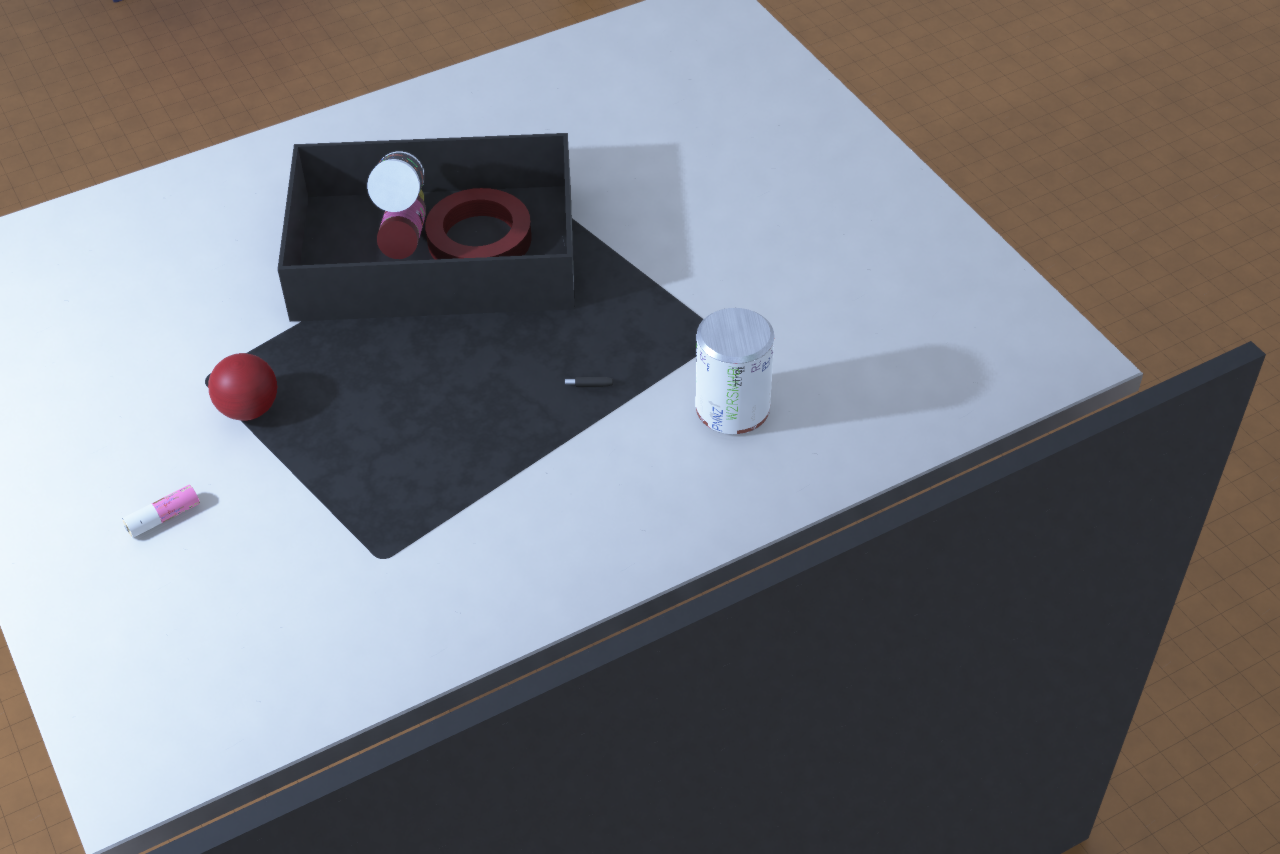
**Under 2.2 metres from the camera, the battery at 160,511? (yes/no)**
Yes.

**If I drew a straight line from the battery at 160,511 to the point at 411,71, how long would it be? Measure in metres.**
About 1.93 metres.

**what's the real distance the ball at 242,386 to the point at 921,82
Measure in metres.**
About 2.01 metres.

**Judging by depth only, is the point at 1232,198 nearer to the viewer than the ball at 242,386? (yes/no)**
No.

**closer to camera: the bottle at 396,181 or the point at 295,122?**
The bottle at 396,181.

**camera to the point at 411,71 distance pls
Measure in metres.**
About 3.40 metres.

